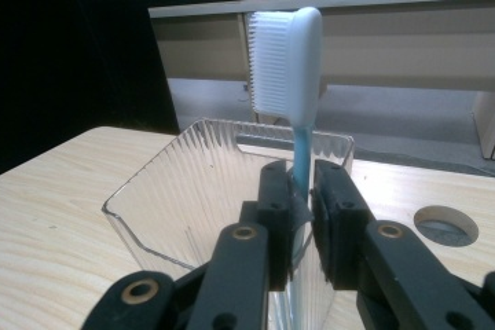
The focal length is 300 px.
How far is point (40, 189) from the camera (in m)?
0.372
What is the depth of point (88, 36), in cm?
119.5
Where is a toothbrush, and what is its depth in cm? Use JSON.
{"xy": [285, 32], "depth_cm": 8.0}
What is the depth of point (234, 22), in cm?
155.7
